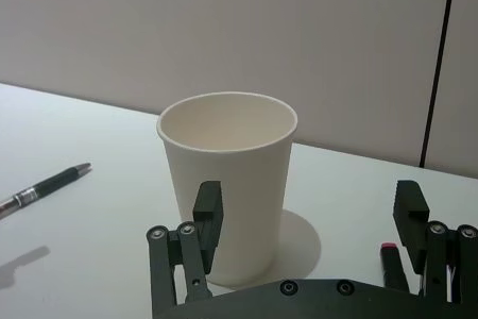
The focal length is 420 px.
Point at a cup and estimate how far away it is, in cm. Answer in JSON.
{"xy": [229, 137], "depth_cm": 31.1}
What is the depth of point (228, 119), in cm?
30.6
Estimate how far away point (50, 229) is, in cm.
33.3
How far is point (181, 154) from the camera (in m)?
0.23
